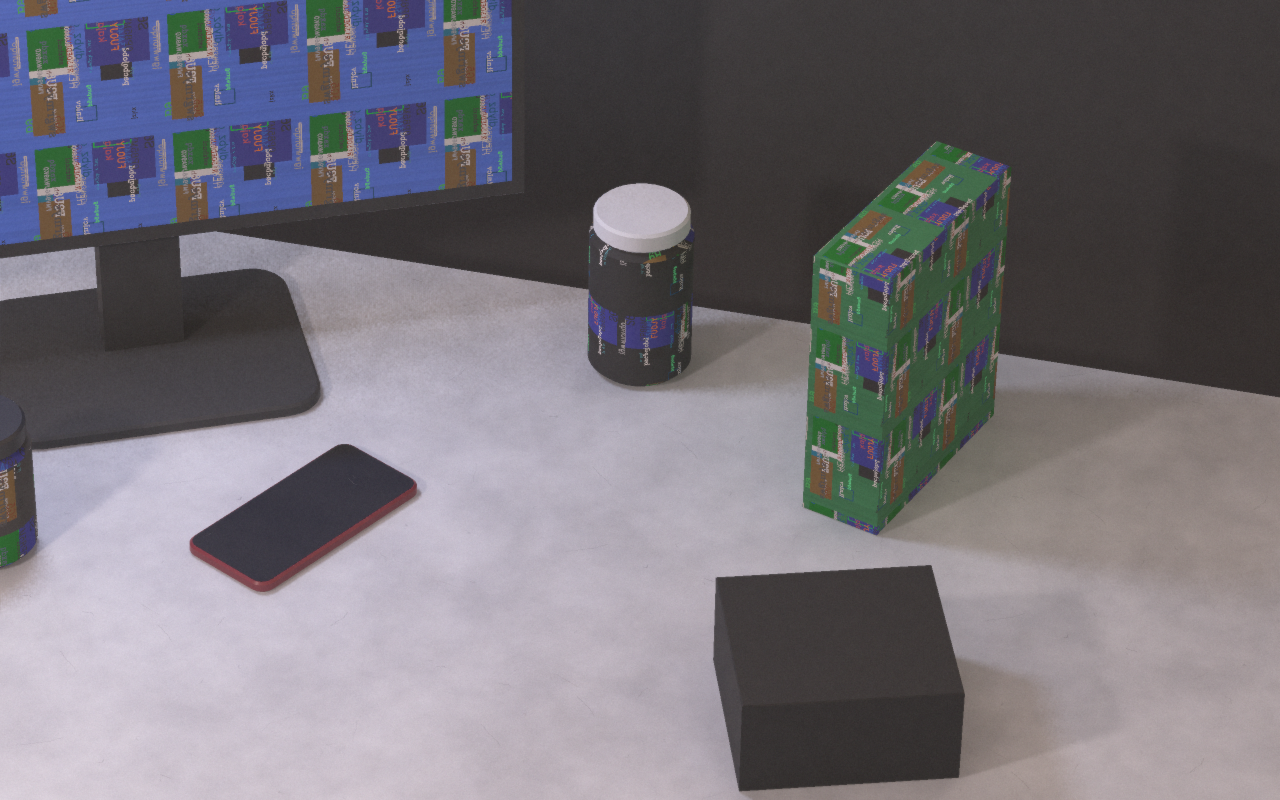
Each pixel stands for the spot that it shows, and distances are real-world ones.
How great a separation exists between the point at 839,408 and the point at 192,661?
1.481ft

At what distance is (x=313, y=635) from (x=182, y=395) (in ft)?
0.873

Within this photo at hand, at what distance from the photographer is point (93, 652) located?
310.9 centimetres

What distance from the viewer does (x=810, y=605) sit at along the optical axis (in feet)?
10.002

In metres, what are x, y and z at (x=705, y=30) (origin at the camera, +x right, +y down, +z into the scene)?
(0.046, -0.262, 3.460)

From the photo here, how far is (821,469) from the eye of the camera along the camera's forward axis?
3.215 m

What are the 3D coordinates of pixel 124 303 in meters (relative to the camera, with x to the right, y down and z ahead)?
(-0.353, -0.066, 3.338)

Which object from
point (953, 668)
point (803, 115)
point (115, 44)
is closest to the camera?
point (953, 668)

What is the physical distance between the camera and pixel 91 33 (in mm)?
3195

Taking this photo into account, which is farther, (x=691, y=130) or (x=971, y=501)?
(x=691, y=130)

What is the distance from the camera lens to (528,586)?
317.0 cm

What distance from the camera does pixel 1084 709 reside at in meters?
3.078

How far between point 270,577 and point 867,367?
1.345ft

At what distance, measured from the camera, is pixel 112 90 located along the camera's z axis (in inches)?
126.94

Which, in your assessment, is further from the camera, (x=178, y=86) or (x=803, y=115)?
(x=803, y=115)

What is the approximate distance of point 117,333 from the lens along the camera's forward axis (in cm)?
335.1

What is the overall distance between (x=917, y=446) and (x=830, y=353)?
0.111 m

